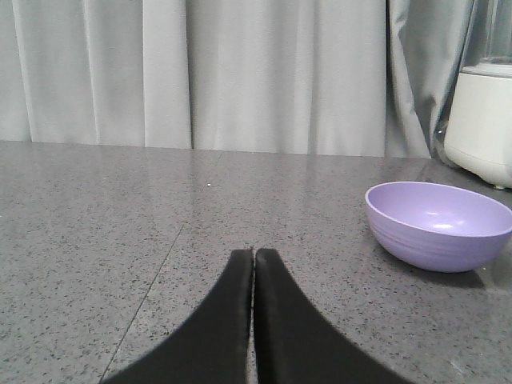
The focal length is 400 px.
**Please tell me the depth of the lavender bowl as seen from the camera. Use millimeters. Reply in plain English.**
The estimated depth of the lavender bowl from the camera is 446 millimetres.

**How far must I translate sideways so my jaws align with the lavender bowl in millimeters? Reply in plain English.**
The side-to-side move that centers the gripper on the lavender bowl is 187 millimetres to the right.

